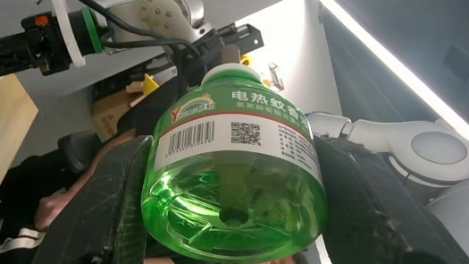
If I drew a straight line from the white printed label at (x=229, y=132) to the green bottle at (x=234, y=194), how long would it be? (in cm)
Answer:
1.4 centimetres.
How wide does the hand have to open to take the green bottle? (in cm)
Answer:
3.9 centimetres.
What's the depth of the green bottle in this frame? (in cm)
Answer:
7.5 centimetres.
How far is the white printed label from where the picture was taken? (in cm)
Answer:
7.3 centimetres.
